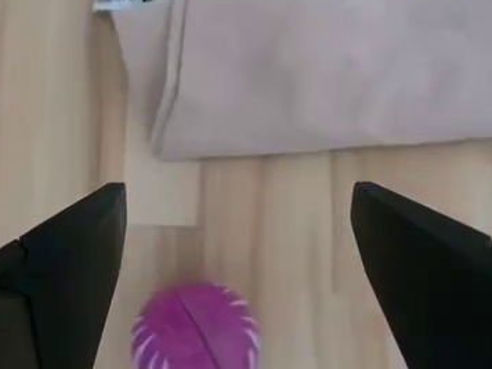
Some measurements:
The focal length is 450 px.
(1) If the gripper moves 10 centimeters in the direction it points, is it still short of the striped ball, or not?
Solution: no
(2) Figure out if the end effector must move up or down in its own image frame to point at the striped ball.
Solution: The gripper should go down.
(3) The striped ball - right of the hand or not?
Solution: no
